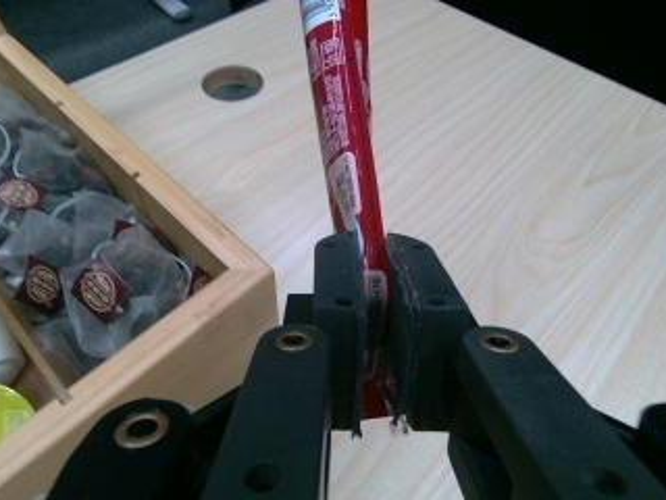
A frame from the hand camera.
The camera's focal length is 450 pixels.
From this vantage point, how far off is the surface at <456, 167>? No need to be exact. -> About 31 cm.
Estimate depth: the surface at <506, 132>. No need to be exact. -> About 34 cm.
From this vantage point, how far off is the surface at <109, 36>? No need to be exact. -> About 145 cm.
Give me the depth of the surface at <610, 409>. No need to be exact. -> About 22 cm.
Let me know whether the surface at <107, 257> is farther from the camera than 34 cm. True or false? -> False.
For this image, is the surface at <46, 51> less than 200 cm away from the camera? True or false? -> True.
